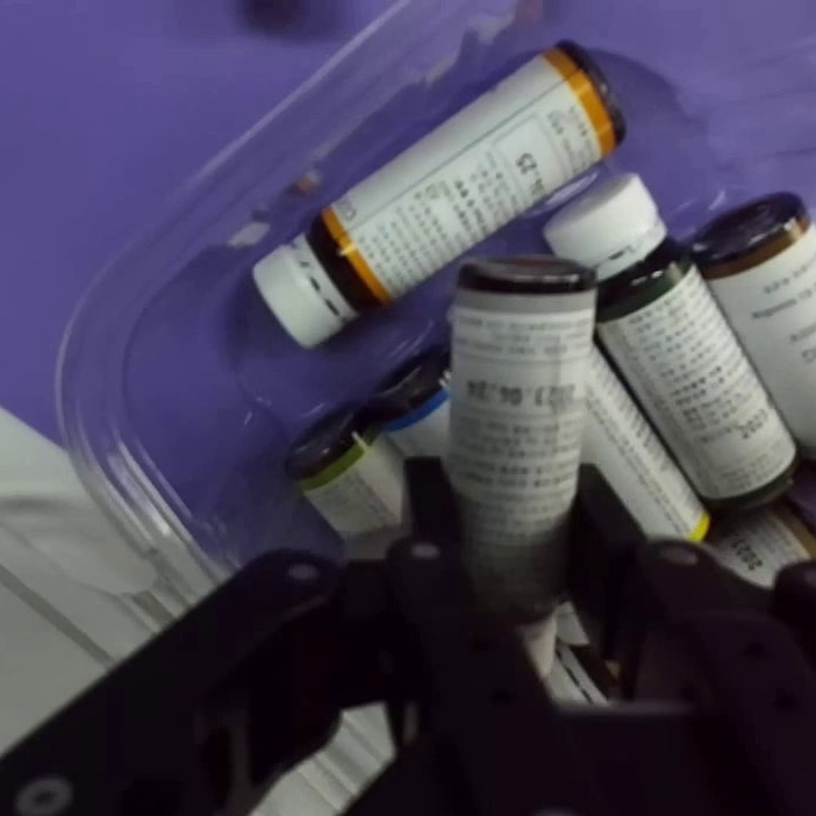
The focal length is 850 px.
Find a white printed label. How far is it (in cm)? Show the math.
Position in the image: (522, 394)
Opposite edges: (450, 449), (579, 453)
Apparent span = sqrt((579 - 450)^2 + (453 - 449)^2) = 129 px
Actual span ≈ 2.2 cm
Distance from the camera = focal length * actual span / apparent span = 850 * 2.2 / 129 = 14.5 cm
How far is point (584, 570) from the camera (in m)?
0.155
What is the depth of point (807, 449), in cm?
19.1
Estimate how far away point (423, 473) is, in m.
0.159
